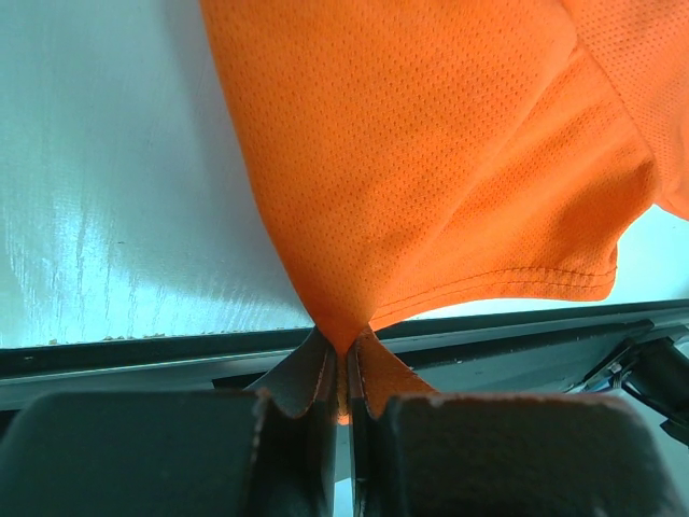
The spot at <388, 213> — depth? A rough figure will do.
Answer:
12 centimetres.
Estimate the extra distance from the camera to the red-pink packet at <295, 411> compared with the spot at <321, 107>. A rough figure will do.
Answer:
Red-pink packet not visible.
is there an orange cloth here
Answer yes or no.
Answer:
Yes.
